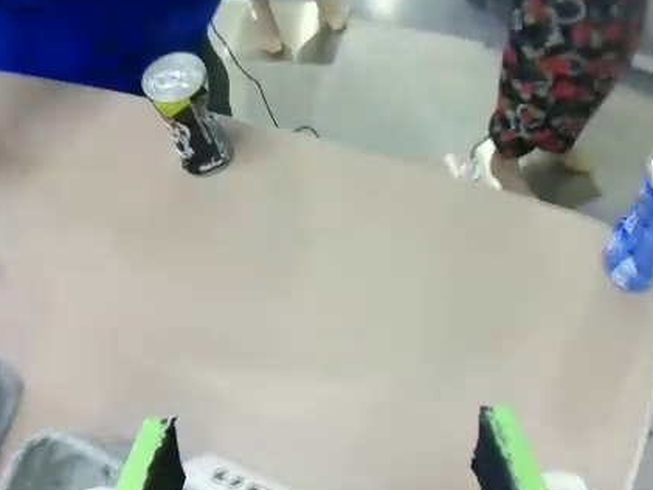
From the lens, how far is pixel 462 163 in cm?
149.0

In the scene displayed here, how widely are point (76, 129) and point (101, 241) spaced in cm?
15.6

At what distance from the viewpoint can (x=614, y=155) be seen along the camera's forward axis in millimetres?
1421

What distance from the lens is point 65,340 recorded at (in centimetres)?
44.8

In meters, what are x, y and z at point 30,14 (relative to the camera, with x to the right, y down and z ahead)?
(-0.370, -0.294, 0.594)

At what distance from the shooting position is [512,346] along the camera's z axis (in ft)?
1.31

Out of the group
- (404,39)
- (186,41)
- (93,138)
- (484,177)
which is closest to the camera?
(93,138)

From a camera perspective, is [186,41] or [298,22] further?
[298,22]

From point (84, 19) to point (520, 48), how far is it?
2.316 ft

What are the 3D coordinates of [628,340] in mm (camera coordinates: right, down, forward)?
(237, 73, 389)

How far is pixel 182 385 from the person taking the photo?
0.42m

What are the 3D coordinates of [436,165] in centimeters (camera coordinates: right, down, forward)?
(30.0, -21.9, 149.5)

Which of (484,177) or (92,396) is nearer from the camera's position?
(92,396)

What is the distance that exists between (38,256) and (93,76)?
1.055 feet

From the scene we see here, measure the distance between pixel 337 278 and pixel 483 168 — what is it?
3.642 ft

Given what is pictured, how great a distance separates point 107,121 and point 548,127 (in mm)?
871

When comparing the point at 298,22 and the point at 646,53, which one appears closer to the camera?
the point at 646,53

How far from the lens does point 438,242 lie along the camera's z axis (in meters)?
0.45

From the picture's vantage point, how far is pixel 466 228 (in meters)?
0.45

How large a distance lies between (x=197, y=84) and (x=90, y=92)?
244 mm

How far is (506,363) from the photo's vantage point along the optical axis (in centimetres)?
39.6

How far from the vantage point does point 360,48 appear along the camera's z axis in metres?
1.73

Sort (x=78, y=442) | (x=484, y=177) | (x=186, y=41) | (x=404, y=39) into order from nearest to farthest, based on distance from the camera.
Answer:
(x=78, y=442) → (x=186, y=41) → (x=484, y=177) → (x=404, y=39)
